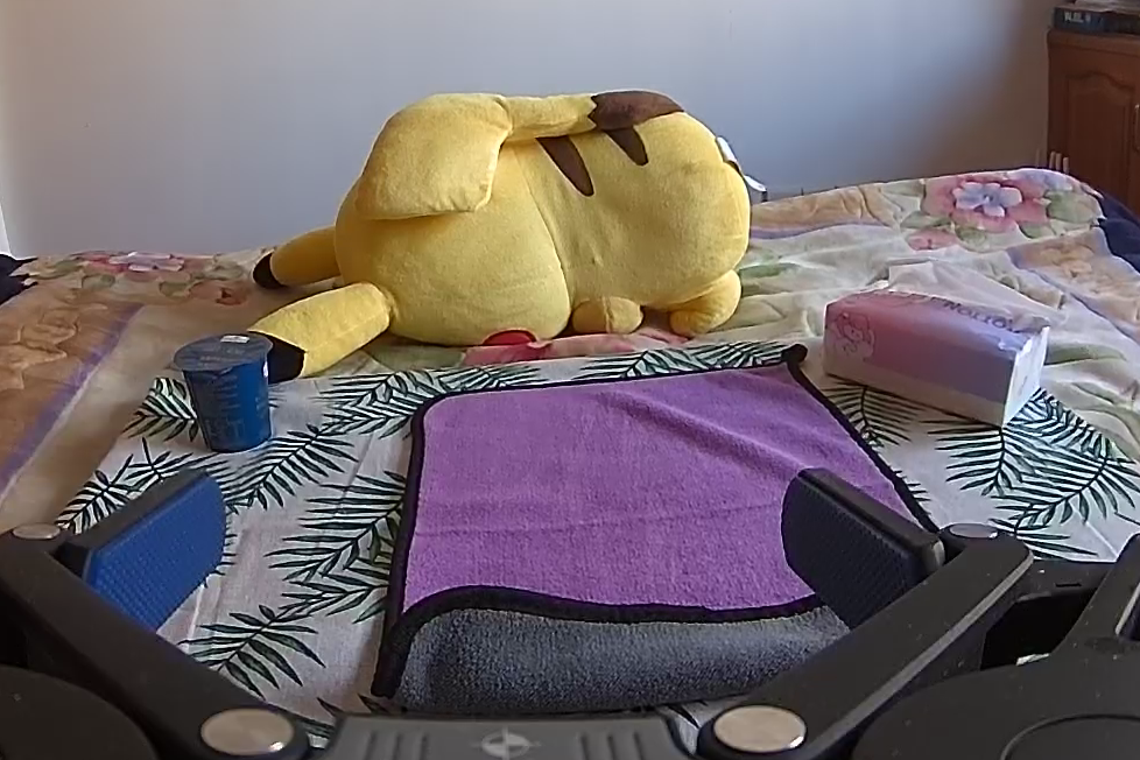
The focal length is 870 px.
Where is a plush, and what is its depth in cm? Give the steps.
Location: (491, 212)
Edges: (484, 95), (509, 331)
Span in pixels = √((509 - 484)² + (331 - 95)²) = 237 px
Real span ≈ 21.5 cm
Depth = focal length × real span / span in pixels = 870 × 21.5 / 237 = 78.9 cm
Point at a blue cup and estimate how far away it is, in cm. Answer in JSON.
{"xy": [225, 371], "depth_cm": 54.5}
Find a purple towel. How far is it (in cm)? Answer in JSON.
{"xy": [589, 507], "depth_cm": 47.3}
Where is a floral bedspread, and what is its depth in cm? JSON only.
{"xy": [25, 417], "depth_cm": 61.0}
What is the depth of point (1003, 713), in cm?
5.7
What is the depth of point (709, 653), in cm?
33.4
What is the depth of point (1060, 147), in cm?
174.3
